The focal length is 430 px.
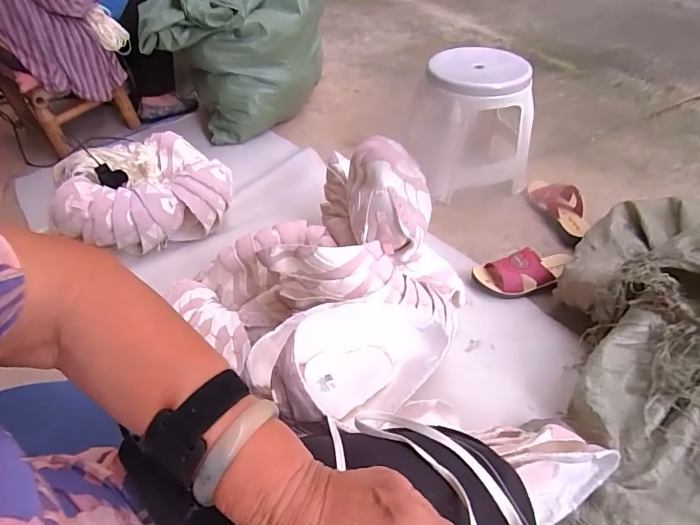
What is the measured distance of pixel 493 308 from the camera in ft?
3.033

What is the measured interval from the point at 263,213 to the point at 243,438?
0.923 m

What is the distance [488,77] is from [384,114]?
20.17 inches

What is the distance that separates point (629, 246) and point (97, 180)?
1.167 m

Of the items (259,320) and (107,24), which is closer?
(259,320)

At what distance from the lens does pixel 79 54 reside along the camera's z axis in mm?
1149

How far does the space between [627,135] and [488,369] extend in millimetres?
1013

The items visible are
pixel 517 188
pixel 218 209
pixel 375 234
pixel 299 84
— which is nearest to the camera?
pixel 375 234

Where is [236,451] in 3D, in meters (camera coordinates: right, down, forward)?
(-0.065, 0.106, 0.245)

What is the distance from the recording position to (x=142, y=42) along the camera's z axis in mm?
1101

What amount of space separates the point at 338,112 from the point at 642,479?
1278 mm

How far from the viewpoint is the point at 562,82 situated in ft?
5.403

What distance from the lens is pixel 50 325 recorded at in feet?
0.786

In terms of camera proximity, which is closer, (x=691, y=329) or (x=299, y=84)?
(x=691, y=329)

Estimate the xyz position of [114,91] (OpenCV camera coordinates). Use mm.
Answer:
(-752, -544, 1275)

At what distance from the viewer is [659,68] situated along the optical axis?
1.664 metres

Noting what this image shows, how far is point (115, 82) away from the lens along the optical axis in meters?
1.266

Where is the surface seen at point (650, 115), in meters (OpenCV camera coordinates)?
(0.979, -0.487, 1.461)

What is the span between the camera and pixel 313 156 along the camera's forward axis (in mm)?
1226

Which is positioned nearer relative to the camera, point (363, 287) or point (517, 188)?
point (363, 287)

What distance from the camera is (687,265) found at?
71.3 cm

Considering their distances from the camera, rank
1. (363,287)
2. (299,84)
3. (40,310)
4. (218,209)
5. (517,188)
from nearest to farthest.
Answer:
(40,310) < (363,287) < (218,209) < (517,188) < (299,84)

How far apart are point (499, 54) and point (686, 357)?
724 mm
